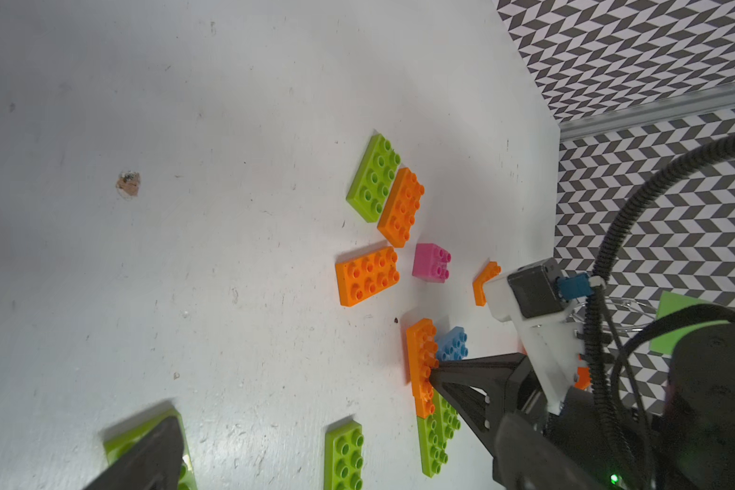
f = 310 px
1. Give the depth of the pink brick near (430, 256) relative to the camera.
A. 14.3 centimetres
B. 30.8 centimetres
B
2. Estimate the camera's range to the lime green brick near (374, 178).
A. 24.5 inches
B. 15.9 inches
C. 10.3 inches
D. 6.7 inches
C
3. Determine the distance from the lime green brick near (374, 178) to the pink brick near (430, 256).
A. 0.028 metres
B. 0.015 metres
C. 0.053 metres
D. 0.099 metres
D
